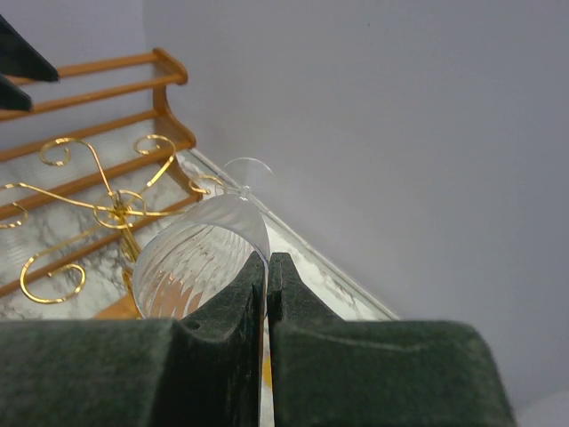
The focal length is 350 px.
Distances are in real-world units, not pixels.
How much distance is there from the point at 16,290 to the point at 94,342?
0.76 meters

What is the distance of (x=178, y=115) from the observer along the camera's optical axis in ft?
3.19

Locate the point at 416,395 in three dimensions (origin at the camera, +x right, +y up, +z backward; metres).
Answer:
(0.011, -0.016, -0.031)

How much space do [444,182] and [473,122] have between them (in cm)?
11.1

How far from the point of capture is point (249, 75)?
0.75 metres

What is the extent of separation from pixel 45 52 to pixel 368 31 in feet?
2.21

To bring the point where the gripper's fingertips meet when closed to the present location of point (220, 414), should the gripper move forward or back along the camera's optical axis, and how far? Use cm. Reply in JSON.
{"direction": "back", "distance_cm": 9.7}

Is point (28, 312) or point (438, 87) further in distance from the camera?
point (28, 312)

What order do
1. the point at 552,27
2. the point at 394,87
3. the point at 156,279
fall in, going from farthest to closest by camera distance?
the point at 394,87
the point at 552,27
the point at 156,279

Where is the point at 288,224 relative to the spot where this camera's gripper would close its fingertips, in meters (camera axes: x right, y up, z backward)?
(0.013, -0.006, -0.747)

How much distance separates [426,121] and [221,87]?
1.568 ft

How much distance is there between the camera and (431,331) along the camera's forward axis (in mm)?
34

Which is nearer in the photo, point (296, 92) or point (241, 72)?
point (296, 92)

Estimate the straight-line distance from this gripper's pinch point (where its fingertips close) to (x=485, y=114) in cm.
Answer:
49.0

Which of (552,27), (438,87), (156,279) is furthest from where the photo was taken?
(438,87)

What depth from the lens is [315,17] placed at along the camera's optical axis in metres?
0.60

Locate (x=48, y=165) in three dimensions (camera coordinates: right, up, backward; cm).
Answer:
(-55.1, 11.4, -80.2)

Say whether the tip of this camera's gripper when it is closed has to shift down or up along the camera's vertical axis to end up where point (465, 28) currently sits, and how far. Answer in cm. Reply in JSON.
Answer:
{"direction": "up", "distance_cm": 27.1}

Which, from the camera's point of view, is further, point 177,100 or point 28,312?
point 177,100

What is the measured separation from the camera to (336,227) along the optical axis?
0.80 metres

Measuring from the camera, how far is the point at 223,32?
29.01 inches

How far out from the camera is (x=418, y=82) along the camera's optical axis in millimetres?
542

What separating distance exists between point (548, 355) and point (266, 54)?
30.32 inches

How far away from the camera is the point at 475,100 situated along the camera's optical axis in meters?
0.50

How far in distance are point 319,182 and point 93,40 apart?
61.8cm

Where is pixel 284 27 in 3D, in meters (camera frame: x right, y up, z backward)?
(-0.004, 0.347, -0.643)

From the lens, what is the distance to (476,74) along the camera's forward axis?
0.49 metres
